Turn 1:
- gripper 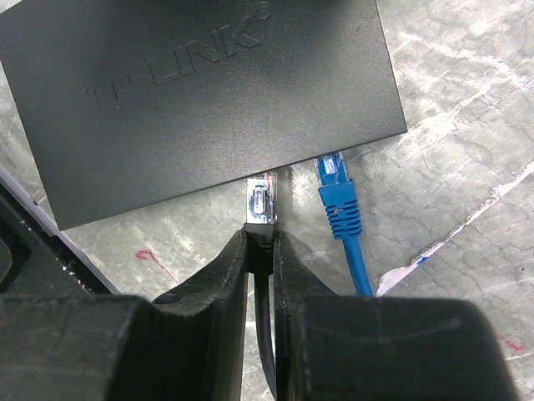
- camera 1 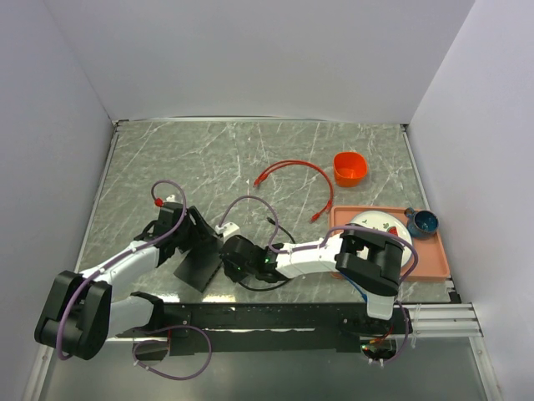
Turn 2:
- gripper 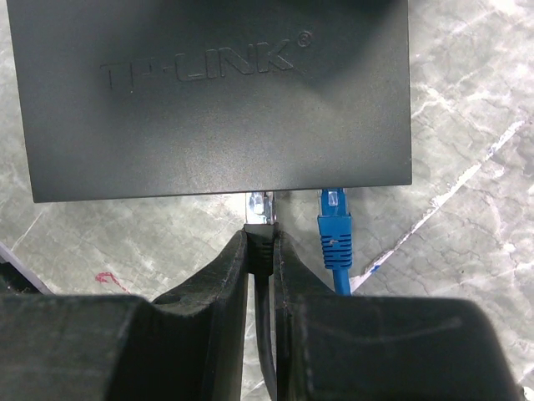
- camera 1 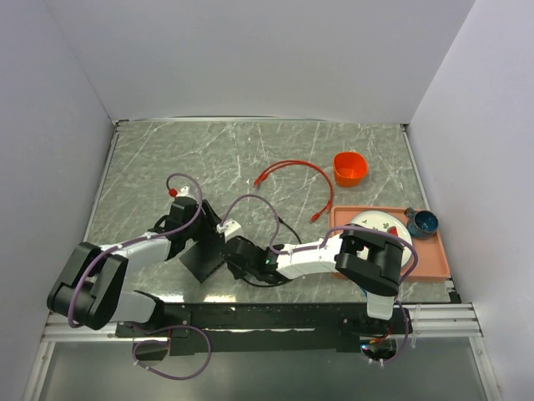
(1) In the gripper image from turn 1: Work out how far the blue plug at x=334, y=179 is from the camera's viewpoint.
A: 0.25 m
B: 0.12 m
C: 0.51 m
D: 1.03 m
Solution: B
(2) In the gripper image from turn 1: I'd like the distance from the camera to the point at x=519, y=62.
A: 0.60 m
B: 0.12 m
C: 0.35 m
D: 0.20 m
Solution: B
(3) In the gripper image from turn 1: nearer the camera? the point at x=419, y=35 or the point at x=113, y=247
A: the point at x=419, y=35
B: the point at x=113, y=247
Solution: A
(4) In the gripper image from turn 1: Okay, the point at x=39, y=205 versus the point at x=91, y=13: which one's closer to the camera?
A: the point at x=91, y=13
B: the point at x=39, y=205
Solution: A
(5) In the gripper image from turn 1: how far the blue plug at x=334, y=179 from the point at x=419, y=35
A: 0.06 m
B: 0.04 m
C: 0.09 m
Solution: A
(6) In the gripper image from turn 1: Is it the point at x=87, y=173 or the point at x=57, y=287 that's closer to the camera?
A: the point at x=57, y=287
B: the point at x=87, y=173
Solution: B
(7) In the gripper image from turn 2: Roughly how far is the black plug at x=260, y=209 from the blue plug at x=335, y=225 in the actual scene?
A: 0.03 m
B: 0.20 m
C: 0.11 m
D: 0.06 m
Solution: A
